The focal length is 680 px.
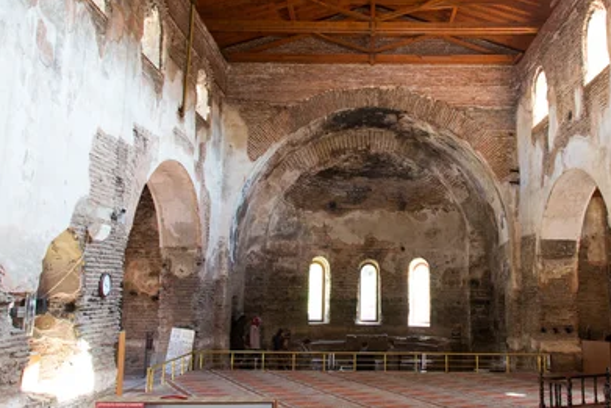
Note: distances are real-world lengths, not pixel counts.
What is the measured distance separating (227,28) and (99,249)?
6.91 meters

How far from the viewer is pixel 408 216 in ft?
68.5

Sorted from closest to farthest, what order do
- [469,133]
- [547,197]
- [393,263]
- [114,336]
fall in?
[114,336]
[547,197]
[469,133]
[393,263]

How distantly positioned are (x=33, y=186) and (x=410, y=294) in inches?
584

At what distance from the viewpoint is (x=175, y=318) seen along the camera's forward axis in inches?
585

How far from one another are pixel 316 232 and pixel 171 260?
670 centimetres

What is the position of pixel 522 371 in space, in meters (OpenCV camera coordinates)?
(4.79, 3.69, 14.83)

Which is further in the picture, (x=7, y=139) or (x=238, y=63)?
(x=238, y=63)

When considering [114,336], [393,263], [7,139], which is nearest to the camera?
[7,139]

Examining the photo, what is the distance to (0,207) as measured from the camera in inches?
283

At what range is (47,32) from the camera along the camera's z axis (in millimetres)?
7937

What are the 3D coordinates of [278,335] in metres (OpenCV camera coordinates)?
(-0.70, 3.57, 18.90)

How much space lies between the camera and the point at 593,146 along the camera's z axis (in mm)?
10974

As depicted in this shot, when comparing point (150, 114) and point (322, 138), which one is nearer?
point (150, 114)

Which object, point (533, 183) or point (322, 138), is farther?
point (322, 138)

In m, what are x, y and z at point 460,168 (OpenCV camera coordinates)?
(4.13, -0.96, 17.89)

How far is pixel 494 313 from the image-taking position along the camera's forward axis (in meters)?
17.9

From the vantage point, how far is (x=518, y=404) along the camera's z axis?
10380mm

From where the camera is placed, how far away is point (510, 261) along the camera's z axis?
16.0m

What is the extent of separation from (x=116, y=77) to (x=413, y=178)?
12.0 meters

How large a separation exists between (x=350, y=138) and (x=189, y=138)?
6278 millimetres

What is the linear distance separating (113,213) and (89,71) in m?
2.07

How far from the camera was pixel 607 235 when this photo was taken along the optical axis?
648 inches
